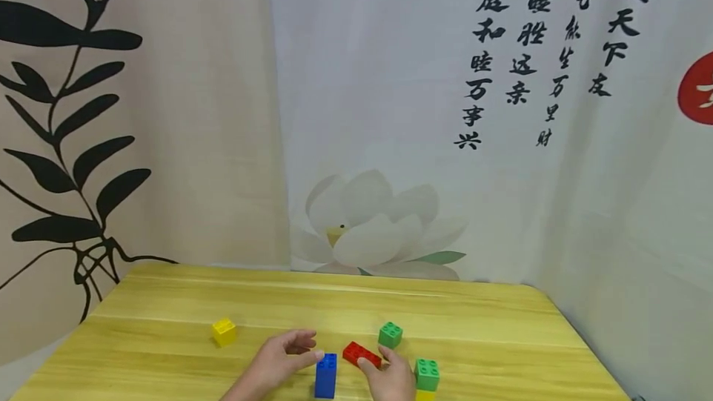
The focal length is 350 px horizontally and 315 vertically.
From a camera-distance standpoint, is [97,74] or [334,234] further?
[334,234]

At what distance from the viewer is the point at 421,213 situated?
2.633 ft

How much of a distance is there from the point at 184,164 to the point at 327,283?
440 mm

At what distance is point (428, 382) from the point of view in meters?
0.570

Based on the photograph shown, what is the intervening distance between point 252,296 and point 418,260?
39.6cm

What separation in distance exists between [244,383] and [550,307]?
68.4 centimetres

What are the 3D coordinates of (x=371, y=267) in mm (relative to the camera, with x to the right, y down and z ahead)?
(34, 179, 878)

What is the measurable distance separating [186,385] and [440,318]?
50.3cm

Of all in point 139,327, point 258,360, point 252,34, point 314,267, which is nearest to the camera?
point 258,360

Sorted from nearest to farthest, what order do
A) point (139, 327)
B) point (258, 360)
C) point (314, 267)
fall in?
point (258, 360) < point (139, 327) < point (314, 267)

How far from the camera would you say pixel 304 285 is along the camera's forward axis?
828 mm

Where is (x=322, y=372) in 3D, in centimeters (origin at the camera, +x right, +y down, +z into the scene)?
(-5.3, 29.2, 55.6)

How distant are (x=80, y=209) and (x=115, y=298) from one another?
23.5cm

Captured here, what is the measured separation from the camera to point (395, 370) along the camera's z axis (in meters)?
0.549

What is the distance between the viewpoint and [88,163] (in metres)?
0.632

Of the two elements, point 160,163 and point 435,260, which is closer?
point 160,163

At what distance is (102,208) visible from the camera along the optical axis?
0.686 m

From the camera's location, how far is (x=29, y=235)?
536 mm

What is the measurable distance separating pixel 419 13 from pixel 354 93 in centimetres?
17.8

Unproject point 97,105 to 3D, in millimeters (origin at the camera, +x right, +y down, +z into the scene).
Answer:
(-482, -195, 610)

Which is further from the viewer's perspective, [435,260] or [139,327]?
[435,260]

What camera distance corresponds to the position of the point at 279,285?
81.5cm

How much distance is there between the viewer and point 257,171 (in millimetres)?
714
